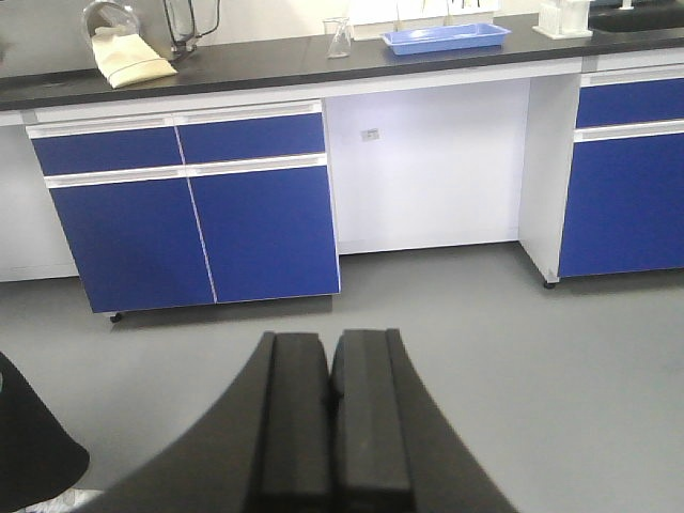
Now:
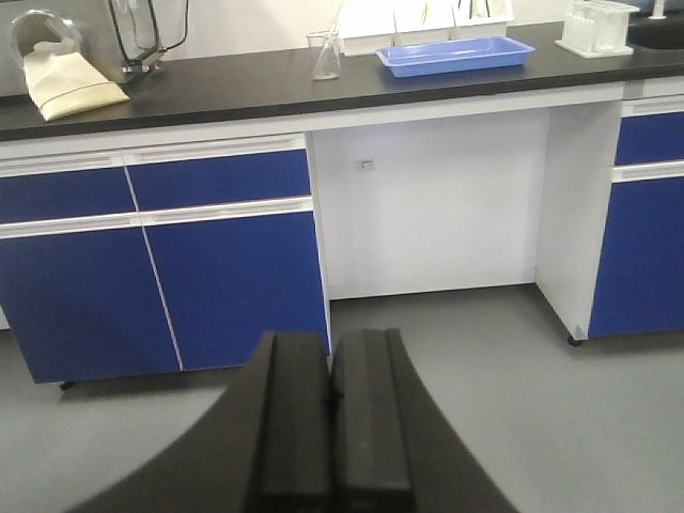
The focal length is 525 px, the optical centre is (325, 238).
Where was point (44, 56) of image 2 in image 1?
[108, 37]
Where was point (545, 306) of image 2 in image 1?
[526, 259]
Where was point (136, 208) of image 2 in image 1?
[183, 162]
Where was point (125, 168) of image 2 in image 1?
[175, 127]
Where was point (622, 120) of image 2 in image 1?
[581, 89]
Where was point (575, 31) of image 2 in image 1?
[547, 18]
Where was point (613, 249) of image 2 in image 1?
[577, 200]
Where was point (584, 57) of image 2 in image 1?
[552, 38]
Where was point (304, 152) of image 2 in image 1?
[320, 115]
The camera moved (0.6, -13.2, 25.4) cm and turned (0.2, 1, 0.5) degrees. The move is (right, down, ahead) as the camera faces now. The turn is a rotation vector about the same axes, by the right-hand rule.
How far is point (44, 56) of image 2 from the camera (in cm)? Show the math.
Same point in image 1: (108, 37)
Lens distortion: small
With the camera's turn undone = (108, 37) rotated by (-0.2, -1, -0.5) degrees = (96, 40)
Parallax in x = 96 - 44 = 52 px
Pixels from centre = 96 - 325 = -229 px
Depth = (focal length * move right - pixels from centre * move ahead) / parallax = (525 * 0.6 - (-229) * 25.4) / 52 = (315 - (-5816.6)) / 52 = 6131.6 / 52 = 117.9 cm
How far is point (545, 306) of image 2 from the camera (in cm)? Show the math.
Same point in image 1: (526, 259)
Lens distortion: small
With the camera's turn undone = (526, 259) rotated by (-0.2, -1, -0.5) degrees = (516, 259)
Parallax in y = 259 - 306 = -47 px
Pixels from centre = 259 - 238 = 21 px
Depth = (focal length * move down - pixels from centre * move ahead) / parallax = (525 * (-13.2) - 21 * 25.4) / (-47) = (-6930 - 533.4) / (-47) = -7463.4 / (-47) = 158.8 cm
